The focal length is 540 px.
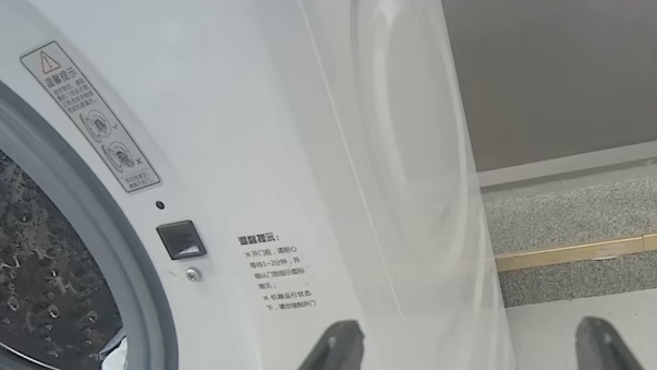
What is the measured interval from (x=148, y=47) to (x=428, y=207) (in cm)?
24.5

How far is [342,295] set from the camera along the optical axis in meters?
0.303

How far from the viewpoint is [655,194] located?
0.971m

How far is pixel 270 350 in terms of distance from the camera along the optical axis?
33.0 centimetres

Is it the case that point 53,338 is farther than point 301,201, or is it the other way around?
point 53,338

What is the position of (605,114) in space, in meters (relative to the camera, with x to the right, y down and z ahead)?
(0.579, -0.160, 1.072)

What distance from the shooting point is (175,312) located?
0.372 meters

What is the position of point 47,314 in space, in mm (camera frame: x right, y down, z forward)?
(-262, 126, 575)

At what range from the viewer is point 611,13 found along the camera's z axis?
3.279ft

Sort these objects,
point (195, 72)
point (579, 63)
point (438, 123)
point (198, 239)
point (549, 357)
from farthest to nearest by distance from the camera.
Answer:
point (579, 63) → point (549, 357) → point (438, 123) → point (198, 239) → point (195, 72)

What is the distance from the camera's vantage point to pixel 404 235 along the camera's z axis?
0.383 m

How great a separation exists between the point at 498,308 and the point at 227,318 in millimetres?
494

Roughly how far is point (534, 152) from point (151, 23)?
1.020 metres

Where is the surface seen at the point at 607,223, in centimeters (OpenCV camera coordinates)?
(52.4, 6.6, 94.2)

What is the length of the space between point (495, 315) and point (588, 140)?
1.982ft

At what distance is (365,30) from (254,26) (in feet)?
0.418

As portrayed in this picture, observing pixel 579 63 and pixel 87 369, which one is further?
pixel 579 63

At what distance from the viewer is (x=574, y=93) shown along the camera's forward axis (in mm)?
1079

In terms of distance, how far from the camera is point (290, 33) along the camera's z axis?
0.282 meters

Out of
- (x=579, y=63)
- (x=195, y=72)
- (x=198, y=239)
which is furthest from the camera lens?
(x=579, y=63)

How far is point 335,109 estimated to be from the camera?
31.2 centimetres

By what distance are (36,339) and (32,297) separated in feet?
0.147

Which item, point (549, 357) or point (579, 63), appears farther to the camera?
point (579, 63)
